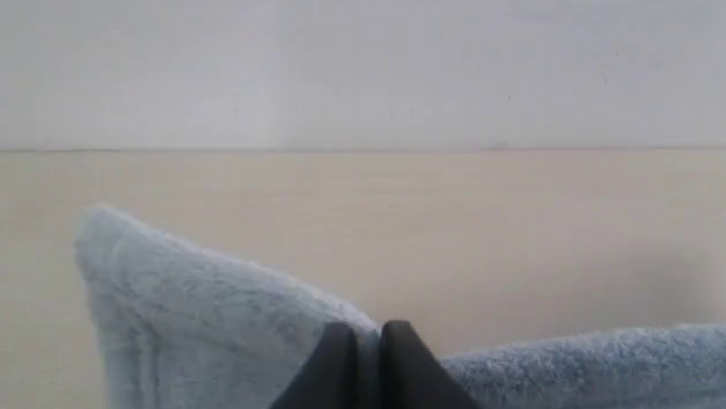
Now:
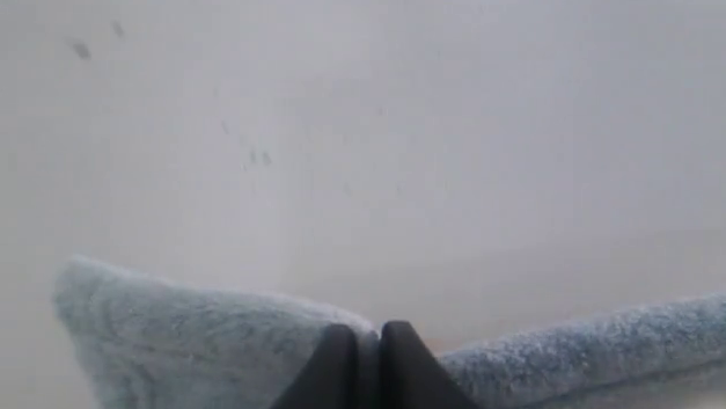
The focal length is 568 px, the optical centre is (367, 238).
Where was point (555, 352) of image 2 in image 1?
moved
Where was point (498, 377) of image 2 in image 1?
moved
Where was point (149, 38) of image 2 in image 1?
out of view
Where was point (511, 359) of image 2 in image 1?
moved
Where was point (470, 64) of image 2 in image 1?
out of view
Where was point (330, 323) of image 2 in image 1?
moved
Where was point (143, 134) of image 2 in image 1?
out of view
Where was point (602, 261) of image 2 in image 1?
[587, 4]
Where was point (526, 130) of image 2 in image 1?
out of view
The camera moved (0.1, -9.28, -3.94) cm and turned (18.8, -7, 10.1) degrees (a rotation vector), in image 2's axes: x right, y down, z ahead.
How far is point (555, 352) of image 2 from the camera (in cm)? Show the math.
Match in image 1: it moved, so can't triangulate
Depth by eye: about 13.2 cm
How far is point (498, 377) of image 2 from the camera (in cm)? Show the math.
Match in image 1: it moved, so can't triangulate
Depth by eye: about 12.7 cm
